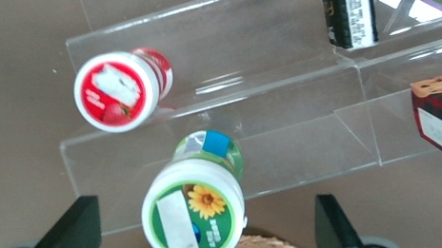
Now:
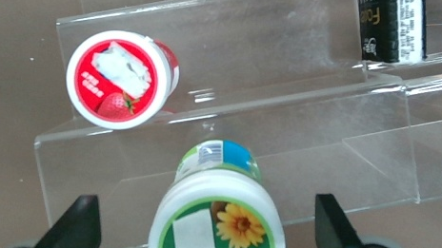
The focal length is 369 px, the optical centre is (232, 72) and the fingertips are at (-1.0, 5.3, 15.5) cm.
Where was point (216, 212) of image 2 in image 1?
[186, 192]
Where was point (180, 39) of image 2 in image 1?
[170, 44]
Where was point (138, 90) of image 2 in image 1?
[131, 100]
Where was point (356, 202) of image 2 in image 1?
[326, 170]
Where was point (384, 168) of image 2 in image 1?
[348, 139]
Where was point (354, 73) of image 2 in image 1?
[326, 55]
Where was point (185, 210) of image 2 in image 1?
[164, 192]
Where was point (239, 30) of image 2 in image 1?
[222, 30]
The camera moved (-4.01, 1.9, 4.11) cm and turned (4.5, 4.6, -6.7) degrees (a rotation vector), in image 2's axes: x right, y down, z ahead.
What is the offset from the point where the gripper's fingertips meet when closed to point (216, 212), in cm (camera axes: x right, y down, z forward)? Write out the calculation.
In image 1: (186, 192)
Lens distortion: small
Corrected for the turn = (186, 192) rotated by (-4.5, -4.6, 6.7) degrees = (138, 219)
Shift in x = 138 - 216 = -78 px
Pixels from centre = 138 - 232 = -94 px
Depth = (focal length · move right - pixels from centre · move ahead) / shift = (369 · (-4.01) - (-94) · 4.11) / (-78) = (-1479.69 - (-386.34)) / (-78) = -1093.35 / (-78) = 14.0 cm
Right of the camera = (x - centre x) · depth / focal length = (216 - 232) · 14.0 / 369 = -0.6 cm
Down from the camera = (y - centre y) · depth / focal length = (212 - 72) · 14.0 / 369 = 5.3 cm
From the fingertips = (right, down, depth) - fingertips = (-0.6, 5.3, 14.0) - (-1.0, 5.3, 15.5) = (0.4, 0.0, -1.5) cm
Between the fingers? yes
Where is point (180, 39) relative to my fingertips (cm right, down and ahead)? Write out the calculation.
In image 1: (170, 44)
Lens distortion: small
Corrected for the turn = (170, 44) rotated by (-4.5, -4.6, 6.7) degrees = (141, 64)
Shift in x = 141 - 180 = -39 px
Pixels from centre = 141 - 232 = -91 px
Depth = (focal length · move right - pixels from centre · move ahead) / shift = (369 · (-4.01) - (-91) · 4.11) / (-39) = (-1479.69 - (-374.01)) / (-39) = -1105.68 / (-39) = 28.4 cm
Right of the camera = (x - centre x) · depth / focal length = (180 - 232) · 28.4 / 369 = -4.0 cm
Down from the camera = (y - centre y) · depth / focal length = (39 - 72) · 28.4 / 369 = -2.5 cm
From the fingertips = (right, down, depth) - fingertips = (-4.0, -2.5, 28.4) - (-1.0, 5.3, 15.5) = (-3.0, -7.8, 12.9) cm
Between the fingers? no
